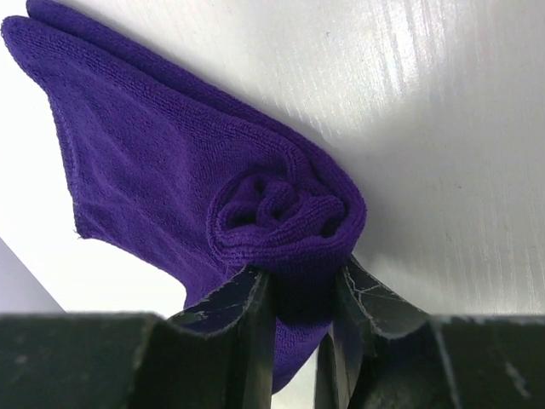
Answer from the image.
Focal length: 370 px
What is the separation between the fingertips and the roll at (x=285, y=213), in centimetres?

2 cm

